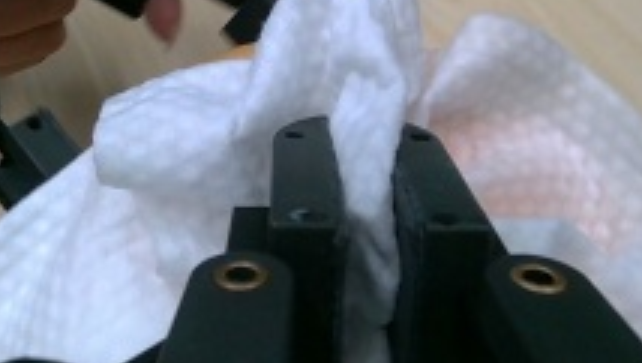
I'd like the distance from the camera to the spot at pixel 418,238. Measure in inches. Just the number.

3.0

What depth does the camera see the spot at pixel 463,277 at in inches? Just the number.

3.0

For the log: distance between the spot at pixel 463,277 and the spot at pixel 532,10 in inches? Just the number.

9.2

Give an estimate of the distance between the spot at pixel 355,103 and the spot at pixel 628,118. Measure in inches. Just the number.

2.2

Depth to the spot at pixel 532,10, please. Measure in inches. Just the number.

11.0

